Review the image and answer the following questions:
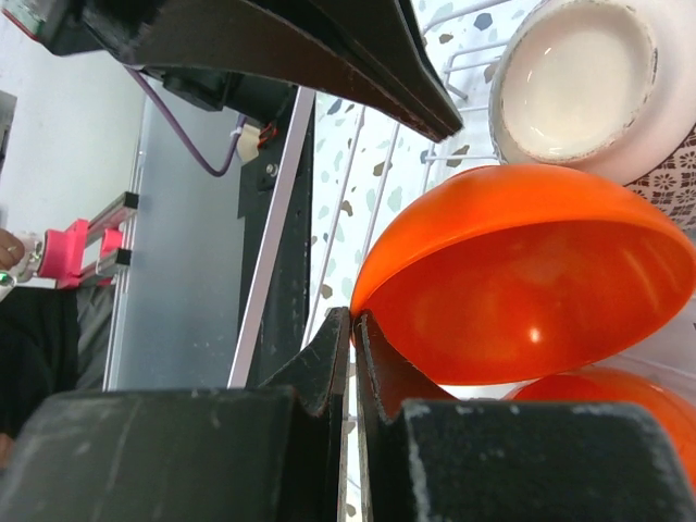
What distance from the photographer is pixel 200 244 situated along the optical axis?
566mm

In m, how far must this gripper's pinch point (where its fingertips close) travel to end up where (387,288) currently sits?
0.03

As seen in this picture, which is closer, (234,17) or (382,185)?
(234,17)

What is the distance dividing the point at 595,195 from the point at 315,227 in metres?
0.31

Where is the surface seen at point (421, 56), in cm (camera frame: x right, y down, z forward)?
(2.2, -7.1, 14.3)

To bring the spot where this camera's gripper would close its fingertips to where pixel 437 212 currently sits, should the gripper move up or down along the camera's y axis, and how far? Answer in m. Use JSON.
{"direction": "up", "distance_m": 0.034}

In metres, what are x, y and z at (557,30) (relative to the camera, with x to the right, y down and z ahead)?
(0.070, -0.083, 0.148)

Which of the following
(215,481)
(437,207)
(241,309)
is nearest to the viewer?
(215,481)

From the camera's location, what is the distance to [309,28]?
0.10 meters

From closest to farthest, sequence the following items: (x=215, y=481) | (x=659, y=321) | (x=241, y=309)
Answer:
(x=215, y=481) < (x=659, y=321) < (x=241, y=309)

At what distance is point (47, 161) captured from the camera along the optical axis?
6.604ft

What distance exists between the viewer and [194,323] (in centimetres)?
54.0

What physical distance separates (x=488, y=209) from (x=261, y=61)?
0.225ft

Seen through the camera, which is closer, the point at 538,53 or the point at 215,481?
the point at 215,481

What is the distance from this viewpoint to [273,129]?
1.502ft

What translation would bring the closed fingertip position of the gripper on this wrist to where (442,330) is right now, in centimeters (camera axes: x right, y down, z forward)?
(3.9, 1.0, 4.1)

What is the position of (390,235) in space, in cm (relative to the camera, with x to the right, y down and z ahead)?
(1.1, -1.0, 13.4)

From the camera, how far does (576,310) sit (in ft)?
0.58

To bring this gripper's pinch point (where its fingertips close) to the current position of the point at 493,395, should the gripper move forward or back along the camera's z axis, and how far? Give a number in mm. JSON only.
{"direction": "forward", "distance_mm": 100}

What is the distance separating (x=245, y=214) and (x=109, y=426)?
1.559 feet

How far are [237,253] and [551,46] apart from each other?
400mm

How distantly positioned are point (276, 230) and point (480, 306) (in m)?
0.12

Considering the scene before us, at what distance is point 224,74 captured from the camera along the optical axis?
0.38 meters

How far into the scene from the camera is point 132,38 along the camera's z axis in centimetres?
7.9

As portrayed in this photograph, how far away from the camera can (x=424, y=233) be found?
0.392 feet

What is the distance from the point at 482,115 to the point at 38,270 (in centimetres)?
101.2

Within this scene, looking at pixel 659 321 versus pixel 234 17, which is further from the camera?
pixel 659 321
